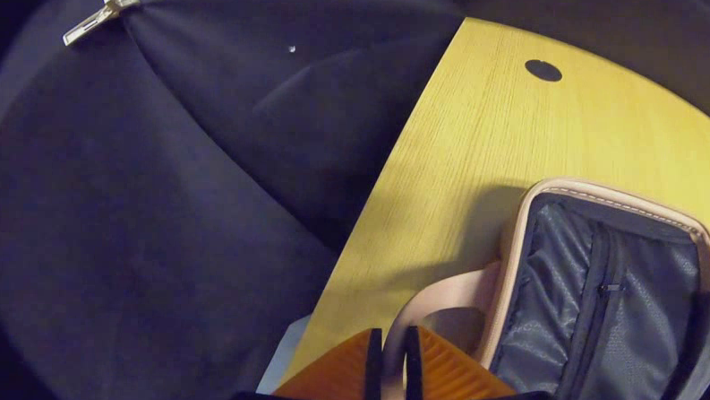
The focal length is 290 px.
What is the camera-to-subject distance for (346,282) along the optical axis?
21.1 centimetres

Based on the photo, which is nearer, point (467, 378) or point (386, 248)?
point (467, 378)

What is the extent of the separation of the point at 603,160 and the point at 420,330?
0.269 metres

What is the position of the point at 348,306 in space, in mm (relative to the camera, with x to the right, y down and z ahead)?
(-7, 90, 202)

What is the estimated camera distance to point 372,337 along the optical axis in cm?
11.7

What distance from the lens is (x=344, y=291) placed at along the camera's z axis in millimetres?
208

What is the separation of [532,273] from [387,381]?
0.122 metres

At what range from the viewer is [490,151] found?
23.9cm

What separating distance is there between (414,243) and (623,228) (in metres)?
0.173

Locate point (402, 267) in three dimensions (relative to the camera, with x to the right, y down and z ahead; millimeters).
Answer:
(35, 58, 209)

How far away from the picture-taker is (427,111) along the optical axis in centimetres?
27.2

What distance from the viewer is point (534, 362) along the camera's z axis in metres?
0.129

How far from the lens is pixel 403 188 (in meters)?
0.239

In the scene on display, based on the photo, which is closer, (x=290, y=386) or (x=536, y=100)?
(x=290, y=386)

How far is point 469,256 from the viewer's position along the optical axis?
20.4 cm

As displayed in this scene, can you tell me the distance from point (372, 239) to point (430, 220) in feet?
0.161

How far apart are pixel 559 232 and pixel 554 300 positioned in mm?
54

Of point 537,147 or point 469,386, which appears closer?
point 469,386

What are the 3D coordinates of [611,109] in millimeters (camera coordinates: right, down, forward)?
(318, -134, 237)

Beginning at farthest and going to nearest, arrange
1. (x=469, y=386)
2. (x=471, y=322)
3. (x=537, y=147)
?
(x=537, y=147)
(x=471, y=322)
(x=469, y=386)

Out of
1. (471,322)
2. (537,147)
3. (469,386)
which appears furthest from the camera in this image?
(537,147)

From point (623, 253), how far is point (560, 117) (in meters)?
0.184

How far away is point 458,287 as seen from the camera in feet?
0.476
